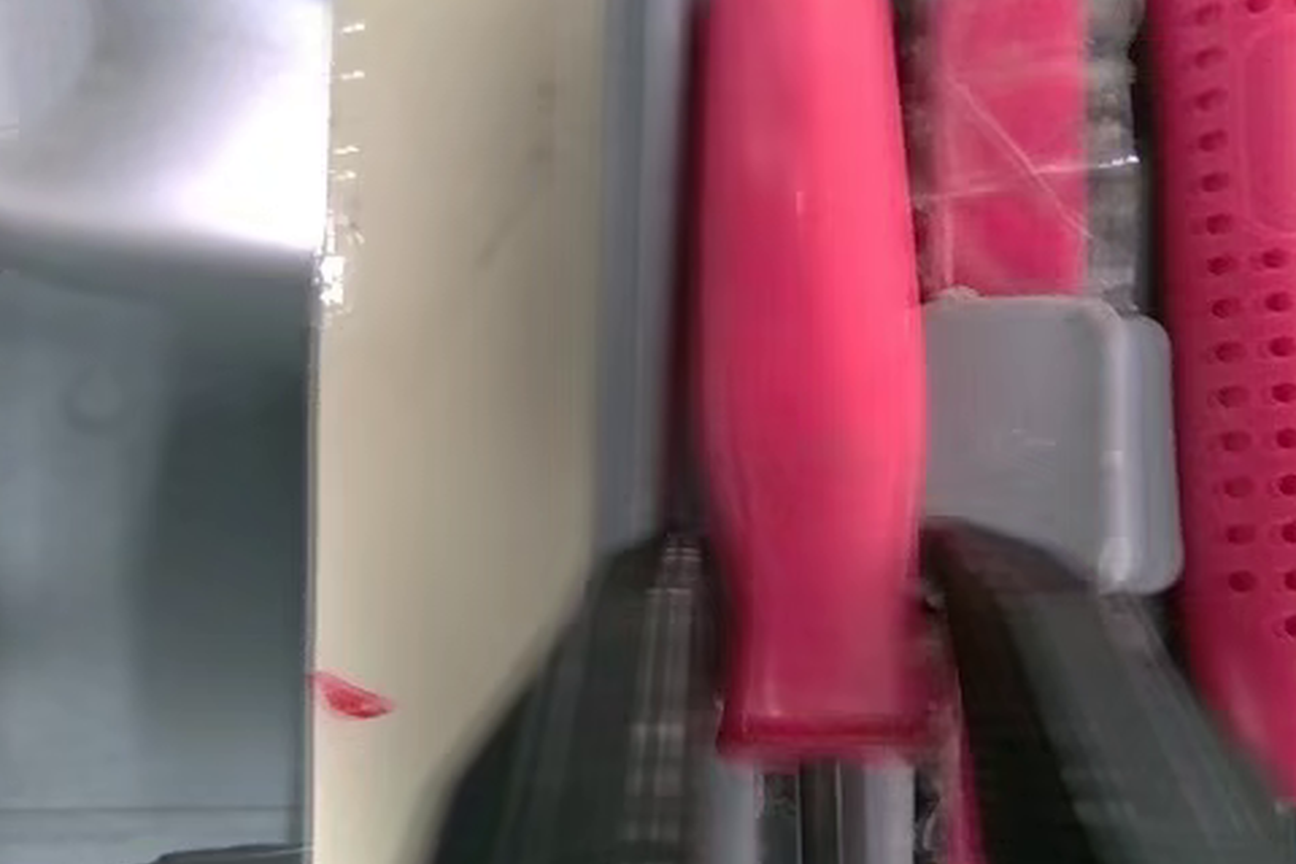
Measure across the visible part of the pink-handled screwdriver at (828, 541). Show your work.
Physical size ≈ 1.8 cm
Edges: (714, 541), (913, 541)
Size in pixels = 913 − 714 = 199 px
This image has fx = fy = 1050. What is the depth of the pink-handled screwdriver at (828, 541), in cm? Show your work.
Depth = focal length × physical size / size in pixels = 1050 × 1.8 / 199 = 9.5 cm
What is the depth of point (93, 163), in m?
0.217
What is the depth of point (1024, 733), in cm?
6.6
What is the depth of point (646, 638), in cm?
7.7
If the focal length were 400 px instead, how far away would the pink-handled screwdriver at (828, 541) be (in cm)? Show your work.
Depth = focal length × physical size / size in pixels = 400 × 1.8 / 199 = 3.6 cm
